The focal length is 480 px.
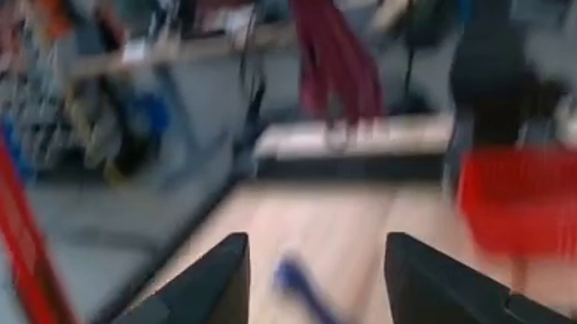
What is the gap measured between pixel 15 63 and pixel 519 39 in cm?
334.6

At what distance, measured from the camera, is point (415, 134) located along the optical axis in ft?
2.319

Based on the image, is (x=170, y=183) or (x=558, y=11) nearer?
(x=170, y=183)

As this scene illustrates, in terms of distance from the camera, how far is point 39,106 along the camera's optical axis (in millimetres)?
3116

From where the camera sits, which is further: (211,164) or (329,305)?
(211,164)

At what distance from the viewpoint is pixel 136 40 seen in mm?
2637

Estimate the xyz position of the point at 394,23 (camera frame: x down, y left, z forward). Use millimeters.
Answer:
(-516, -394, 1813)

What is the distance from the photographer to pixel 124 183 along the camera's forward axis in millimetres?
3210

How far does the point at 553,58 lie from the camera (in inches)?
117.10

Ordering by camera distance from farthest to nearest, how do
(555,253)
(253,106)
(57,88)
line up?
(57,88), (253,106), (555,253)

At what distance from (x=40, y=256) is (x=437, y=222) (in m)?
0.395

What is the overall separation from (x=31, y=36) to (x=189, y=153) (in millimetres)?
1144

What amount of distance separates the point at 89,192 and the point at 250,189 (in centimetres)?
281.7

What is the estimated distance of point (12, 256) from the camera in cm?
32.8

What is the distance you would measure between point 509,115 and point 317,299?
0.285 meters

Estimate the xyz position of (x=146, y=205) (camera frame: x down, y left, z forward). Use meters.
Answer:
(0.259, 0.837, 2.810)

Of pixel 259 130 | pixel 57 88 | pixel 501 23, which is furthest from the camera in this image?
pixel 57 88

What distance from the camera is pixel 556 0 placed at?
3526mm

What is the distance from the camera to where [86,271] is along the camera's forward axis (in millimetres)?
2352

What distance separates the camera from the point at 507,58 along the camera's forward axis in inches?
19.15

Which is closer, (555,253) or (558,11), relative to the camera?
(555,253)

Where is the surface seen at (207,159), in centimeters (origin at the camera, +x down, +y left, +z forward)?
(-1.3, 53.5, 316.6)

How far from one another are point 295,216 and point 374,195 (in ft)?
0.341
